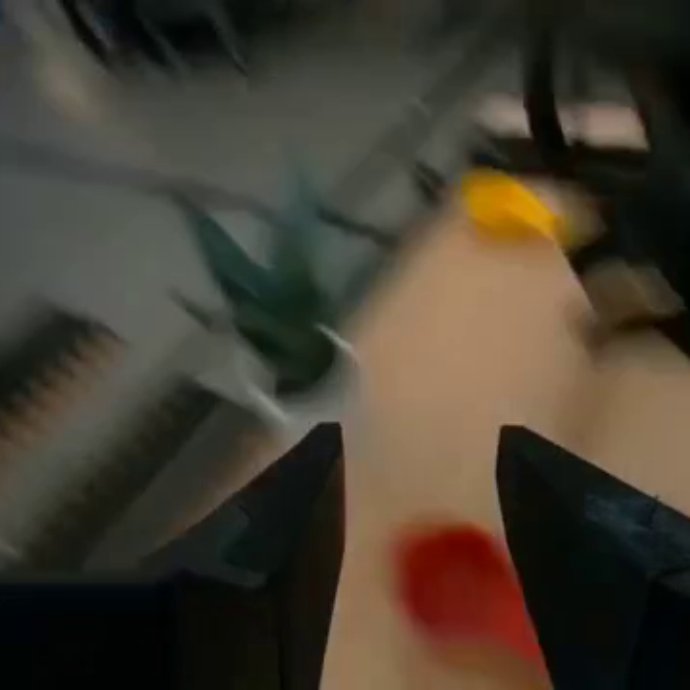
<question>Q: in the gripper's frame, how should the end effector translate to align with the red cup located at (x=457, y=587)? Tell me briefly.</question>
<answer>Roughly 0.047 m right and 0.250 m down.</answer>
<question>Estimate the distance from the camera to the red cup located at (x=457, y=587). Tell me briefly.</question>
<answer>The red cup located at (x=457, y=587) sits about 0.436 m away.</answer>
